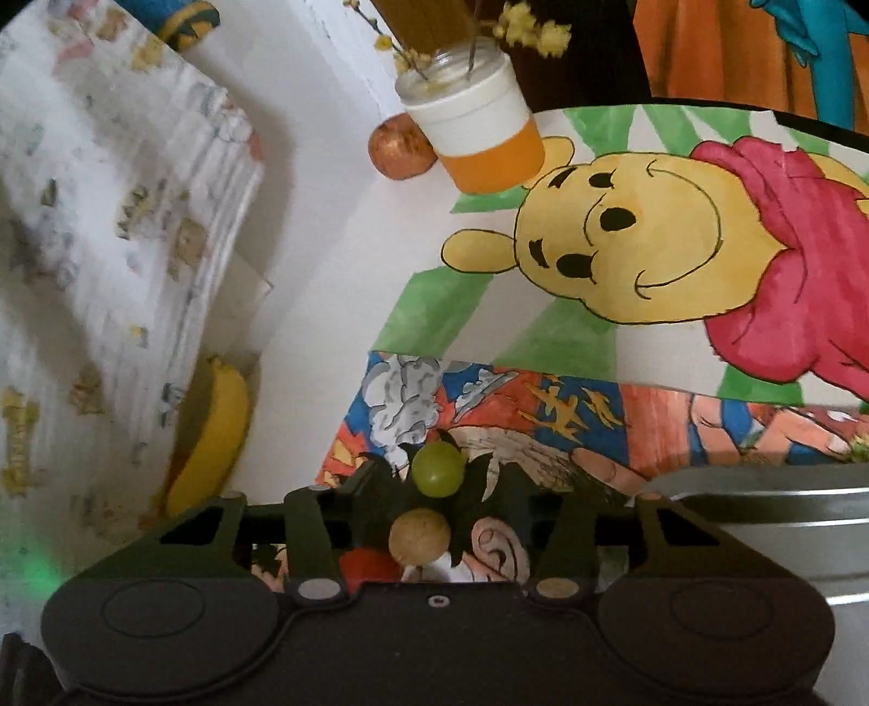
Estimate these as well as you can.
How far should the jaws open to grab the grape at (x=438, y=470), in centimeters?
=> 2.6 cm wide.
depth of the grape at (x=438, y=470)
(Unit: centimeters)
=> Somewhere near 18.2 cm.
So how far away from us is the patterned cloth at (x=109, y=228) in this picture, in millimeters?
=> 180 mm.
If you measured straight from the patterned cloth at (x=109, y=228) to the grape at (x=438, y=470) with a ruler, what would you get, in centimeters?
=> I'd say 24.7 cm.
